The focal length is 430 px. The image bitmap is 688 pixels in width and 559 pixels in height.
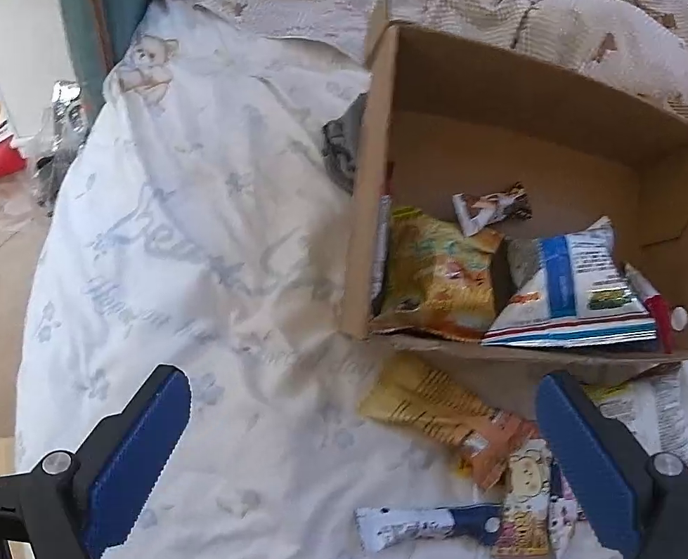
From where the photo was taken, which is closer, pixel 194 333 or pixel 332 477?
pixel 332 477

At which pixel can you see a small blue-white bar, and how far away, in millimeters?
(421, 524), 217 millimeters

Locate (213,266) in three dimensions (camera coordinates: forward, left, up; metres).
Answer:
(0.296, 0.092, 0.008)

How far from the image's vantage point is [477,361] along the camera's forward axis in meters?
0.29

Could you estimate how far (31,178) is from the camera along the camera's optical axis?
0.65 m

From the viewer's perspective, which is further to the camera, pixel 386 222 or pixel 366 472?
pixel 386 222

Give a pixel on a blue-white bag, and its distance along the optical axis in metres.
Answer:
(569, 292), 0.230 metres

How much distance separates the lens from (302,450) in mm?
242

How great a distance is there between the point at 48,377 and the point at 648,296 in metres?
0.43

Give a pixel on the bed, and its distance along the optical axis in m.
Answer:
(190, 250), 0.296 m

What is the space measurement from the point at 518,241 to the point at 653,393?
0.487 ft

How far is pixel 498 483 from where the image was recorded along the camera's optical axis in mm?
247

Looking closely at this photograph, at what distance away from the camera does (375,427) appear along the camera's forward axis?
26.0 cm

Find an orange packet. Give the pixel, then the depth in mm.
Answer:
(443,411), 250 mm

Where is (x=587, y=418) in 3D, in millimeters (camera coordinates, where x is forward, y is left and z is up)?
(80, -52, -31)

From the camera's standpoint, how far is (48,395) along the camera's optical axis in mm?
233

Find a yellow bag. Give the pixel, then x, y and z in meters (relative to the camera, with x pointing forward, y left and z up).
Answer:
(440,279), at (0.257, -0.058, 0.000)

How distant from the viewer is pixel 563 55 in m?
0.43

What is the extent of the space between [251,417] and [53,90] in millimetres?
800

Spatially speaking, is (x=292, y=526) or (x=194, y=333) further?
(x=194, y=333)

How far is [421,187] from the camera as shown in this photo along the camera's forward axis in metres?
0.31

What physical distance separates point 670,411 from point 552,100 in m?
0.23
